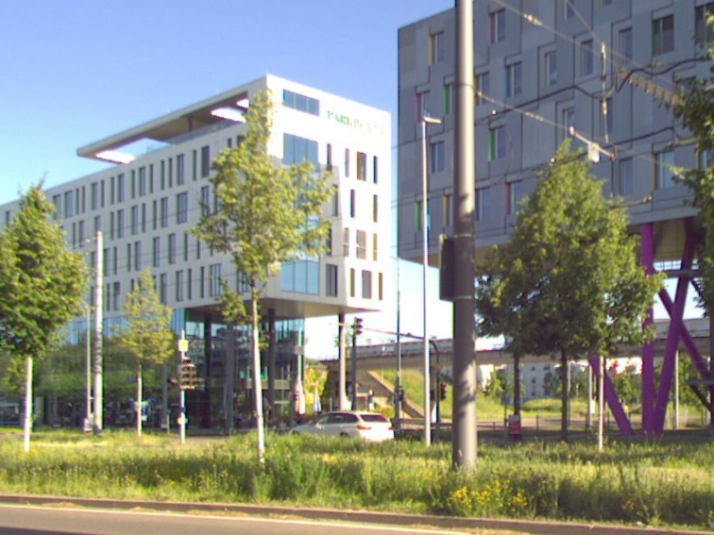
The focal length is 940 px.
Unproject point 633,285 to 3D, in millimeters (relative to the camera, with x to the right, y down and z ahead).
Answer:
(6937, 408, 23018)

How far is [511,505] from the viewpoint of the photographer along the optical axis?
10308 millimetres

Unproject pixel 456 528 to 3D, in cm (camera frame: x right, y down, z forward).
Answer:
(108, 274, 992)

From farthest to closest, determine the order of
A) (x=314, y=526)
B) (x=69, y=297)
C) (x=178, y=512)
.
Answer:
(x=69, y=297) → (x=178, y=512) → (x=314, y=526)

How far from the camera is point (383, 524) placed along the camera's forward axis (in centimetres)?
1055

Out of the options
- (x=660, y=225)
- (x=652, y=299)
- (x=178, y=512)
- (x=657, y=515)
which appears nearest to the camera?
(x=657, y=515)

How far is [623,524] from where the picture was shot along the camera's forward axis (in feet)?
29.6

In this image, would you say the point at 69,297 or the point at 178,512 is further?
the point at 69,297

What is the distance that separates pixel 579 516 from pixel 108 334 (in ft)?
110

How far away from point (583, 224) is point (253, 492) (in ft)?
105

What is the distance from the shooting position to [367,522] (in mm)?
10638

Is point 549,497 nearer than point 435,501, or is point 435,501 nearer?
point 549,497

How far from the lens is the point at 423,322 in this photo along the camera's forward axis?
94.7ft

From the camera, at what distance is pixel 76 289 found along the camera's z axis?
24.4 meters

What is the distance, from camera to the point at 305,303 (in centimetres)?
8139

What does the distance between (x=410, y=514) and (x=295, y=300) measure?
2766 inches

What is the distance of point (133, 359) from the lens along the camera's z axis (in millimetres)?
40742

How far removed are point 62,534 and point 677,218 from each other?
45.4 metres

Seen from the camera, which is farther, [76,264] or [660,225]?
[660,225]

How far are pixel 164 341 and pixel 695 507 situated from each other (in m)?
33.3

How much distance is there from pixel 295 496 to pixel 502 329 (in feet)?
99.8

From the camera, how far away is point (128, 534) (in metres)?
10.7

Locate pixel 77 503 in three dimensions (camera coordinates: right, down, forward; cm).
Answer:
(-389, 326, 1362)
